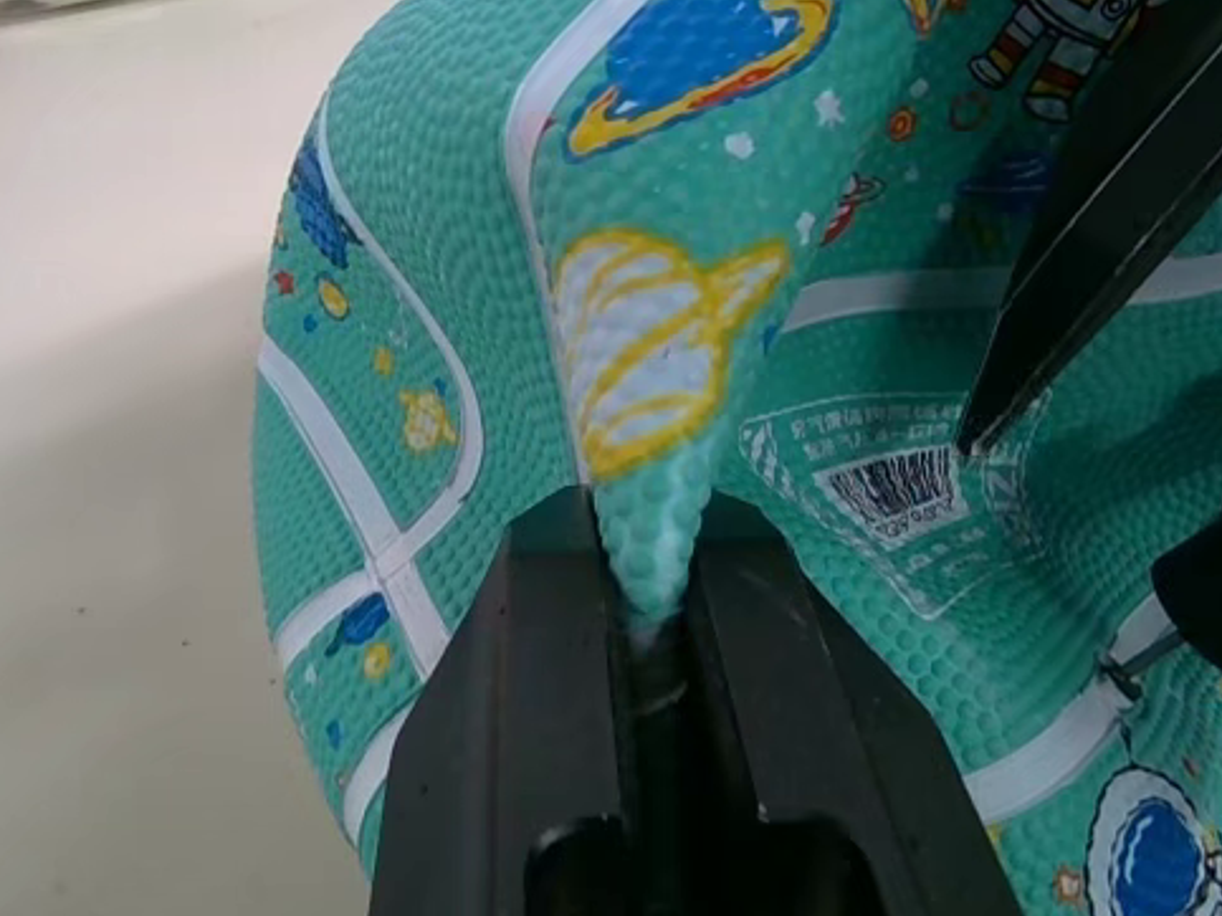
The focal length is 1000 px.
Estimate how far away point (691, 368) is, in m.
0.076
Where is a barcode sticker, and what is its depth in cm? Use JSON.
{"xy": [907, 497], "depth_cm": 14.3}
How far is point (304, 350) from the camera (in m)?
0.141
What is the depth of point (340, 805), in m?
0.122
